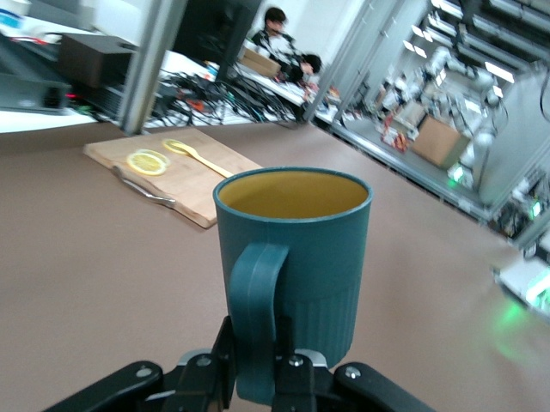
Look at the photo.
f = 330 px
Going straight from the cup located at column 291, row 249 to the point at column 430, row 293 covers 65.0 centimetres.
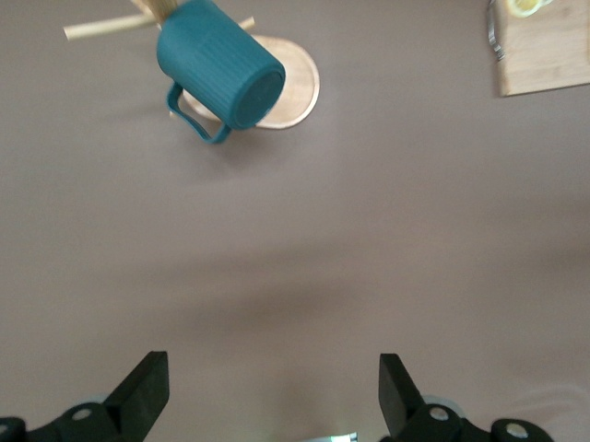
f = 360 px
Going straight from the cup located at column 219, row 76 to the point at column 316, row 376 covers 54.8 centimetres.
